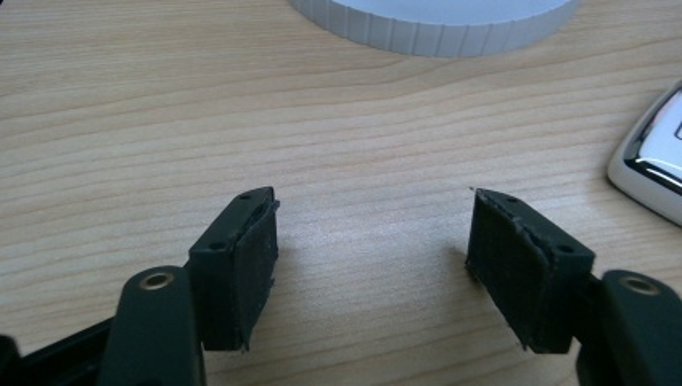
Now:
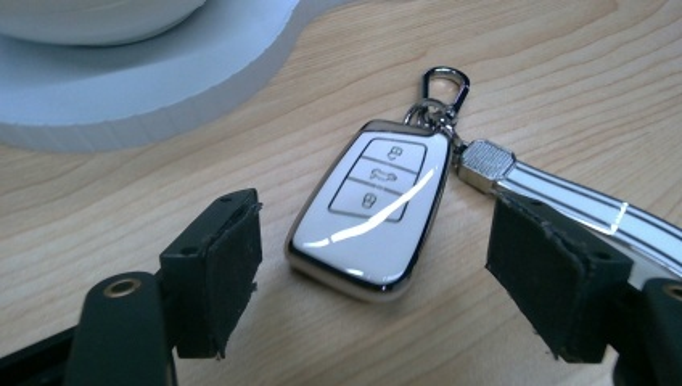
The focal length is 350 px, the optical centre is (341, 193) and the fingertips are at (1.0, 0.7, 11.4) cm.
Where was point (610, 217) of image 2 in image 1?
out of view
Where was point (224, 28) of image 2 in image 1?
out of view
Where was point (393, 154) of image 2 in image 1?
out of view
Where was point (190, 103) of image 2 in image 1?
[510, 26]
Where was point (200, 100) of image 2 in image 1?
[517, 26]
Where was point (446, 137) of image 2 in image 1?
out of view
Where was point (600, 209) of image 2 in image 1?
out of view
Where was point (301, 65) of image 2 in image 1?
[590, 20]
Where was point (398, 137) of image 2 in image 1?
out of view
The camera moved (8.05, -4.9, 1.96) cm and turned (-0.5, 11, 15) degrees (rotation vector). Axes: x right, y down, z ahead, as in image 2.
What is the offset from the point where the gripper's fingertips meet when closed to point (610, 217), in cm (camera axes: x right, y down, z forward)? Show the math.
Match in image 1: out of view, so can't triangulate
Depth by eye ≈ 12.3 cm
Right of the camera ≈ 9.6 cm
Down from the camera ≈ 0.9 cm
Offset = (right, down, depth) − fingertips = (9.6, 0.9, 12.3) − (1.0, 0.7, 11.4) = (8.6, 0.2, 0.9) cm
Is that point where the fingertips would close? no
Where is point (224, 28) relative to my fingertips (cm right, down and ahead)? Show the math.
Match in image 1: out of view, so can't triangulate
Depth by eye ≈ 15.7 cm
Right of the camera = (x − centre x) × depth ÷ focal length = (224 − 341) × 15.7 ÷ 350 = -5.2 cm
Down from the camera = (y − centre y) × depth ÷ focal length = (28 − 193) × 15.7 ÷ 350 = -7.4 cm
Offset = (right, down, depth) − fingertips = (-5.2, -7.4, 15.7) − (1.0, 0.7, 11.4) = (-6.2, -8.1, 4.3) cm
Is that point where the fingertips would close? no
